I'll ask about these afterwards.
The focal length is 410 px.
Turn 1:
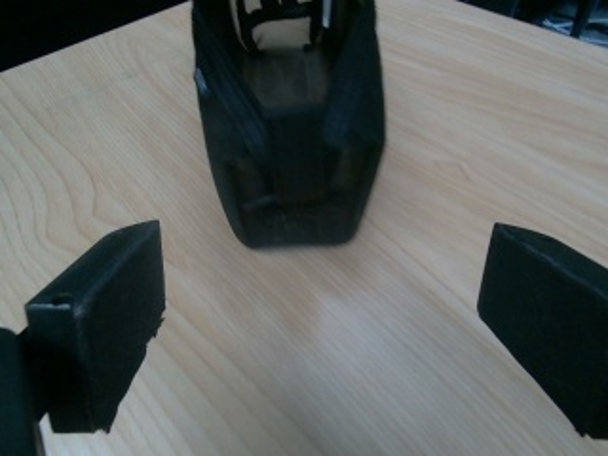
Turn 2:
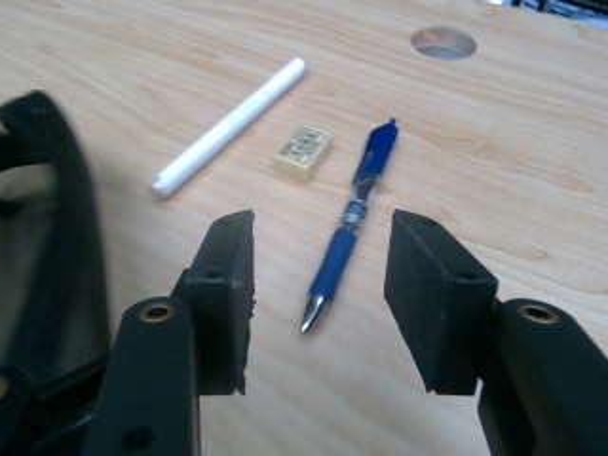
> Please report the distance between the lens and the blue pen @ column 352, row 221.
Roughly 206 mm
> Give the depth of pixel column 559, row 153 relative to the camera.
Roughly 254 mm
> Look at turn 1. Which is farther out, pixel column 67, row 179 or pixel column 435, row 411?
Pixel column 67, row 179
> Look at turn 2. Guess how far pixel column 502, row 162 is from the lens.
Roughly 248 mm
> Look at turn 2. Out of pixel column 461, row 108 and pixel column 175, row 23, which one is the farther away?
Pixel column 175, row 23
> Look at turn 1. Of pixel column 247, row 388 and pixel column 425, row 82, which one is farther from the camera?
Pixel column 425, row 82
